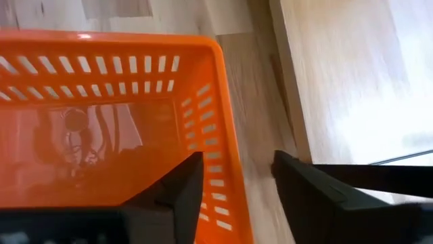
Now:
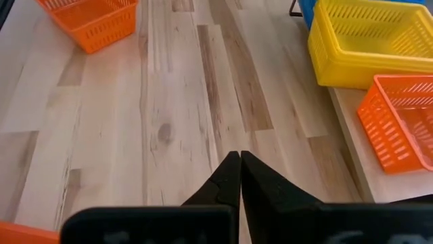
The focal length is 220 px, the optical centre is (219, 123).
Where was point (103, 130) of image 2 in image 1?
out of view
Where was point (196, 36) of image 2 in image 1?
out of view
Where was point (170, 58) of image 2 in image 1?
out of view
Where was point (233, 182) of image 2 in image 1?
on the gripper
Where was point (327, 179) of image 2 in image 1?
[242, 108]
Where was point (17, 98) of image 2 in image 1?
out of view
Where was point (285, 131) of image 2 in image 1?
[173, 21]
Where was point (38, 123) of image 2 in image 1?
out of view
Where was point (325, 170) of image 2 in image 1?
[241, 92]
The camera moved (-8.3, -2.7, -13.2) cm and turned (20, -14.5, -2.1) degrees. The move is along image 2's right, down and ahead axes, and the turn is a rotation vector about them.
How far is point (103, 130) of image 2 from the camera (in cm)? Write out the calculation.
Match in image 1: out of view, so can't triangulate
Depth by eye ≈ 28.4 cm
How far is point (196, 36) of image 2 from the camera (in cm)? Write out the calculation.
Match in image 1: out of view, so can't triangulate
Depth by eye ≈ 39.5 cm
